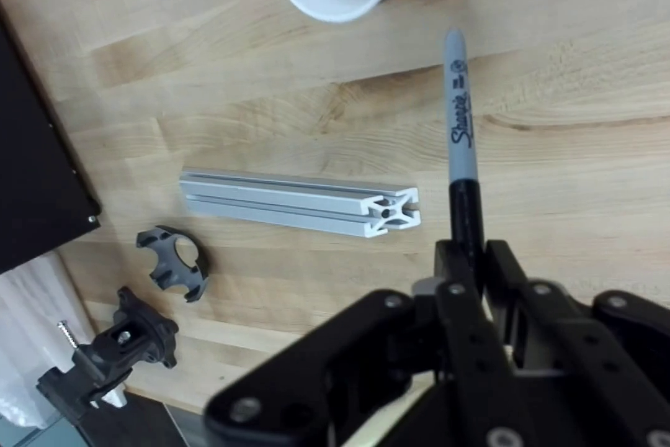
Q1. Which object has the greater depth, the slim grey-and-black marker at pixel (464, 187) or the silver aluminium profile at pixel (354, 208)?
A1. The silver aluminium profile is farther.

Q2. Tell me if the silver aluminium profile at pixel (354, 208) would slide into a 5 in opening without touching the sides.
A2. Yes

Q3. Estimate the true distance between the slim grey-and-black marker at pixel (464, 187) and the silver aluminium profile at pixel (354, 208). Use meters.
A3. Roughly 0.229 m in a straight line.

